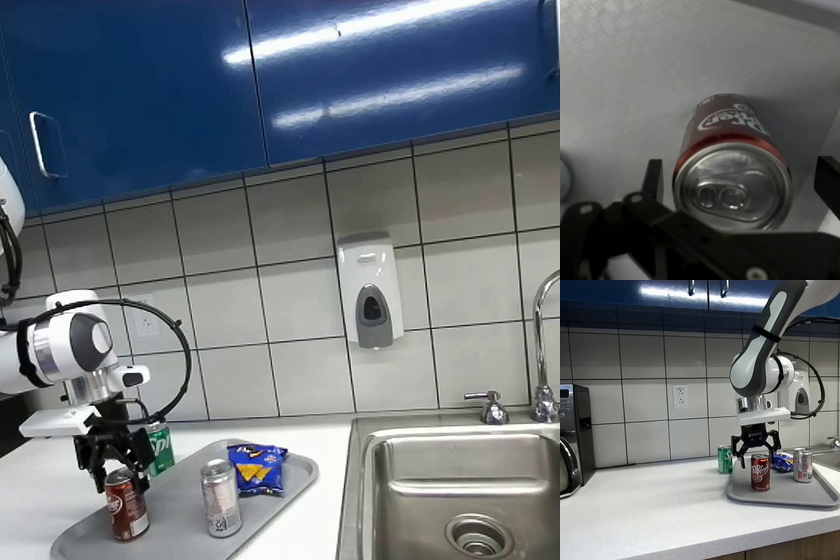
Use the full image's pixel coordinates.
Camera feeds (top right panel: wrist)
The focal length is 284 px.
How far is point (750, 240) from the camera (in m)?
0.090
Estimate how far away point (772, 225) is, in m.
0.135
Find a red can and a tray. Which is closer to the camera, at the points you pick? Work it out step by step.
Red can: pixel (732, 161), depth ≈ 12.7 cm
Tray: pixel (609, 97), depth ≈ 22.7 cm
Compare the depths: 12.7 < 22.7
Answer: red can
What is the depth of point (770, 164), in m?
0.125
